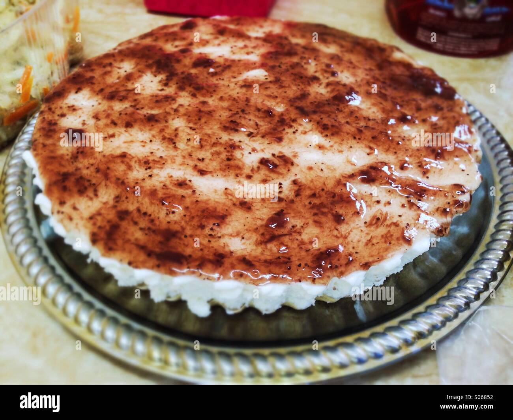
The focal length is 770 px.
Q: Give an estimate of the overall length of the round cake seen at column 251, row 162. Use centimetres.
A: Approximately 26.0 cm.
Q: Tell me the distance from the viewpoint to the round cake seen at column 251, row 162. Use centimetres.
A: Estimated at 44.3 cm.
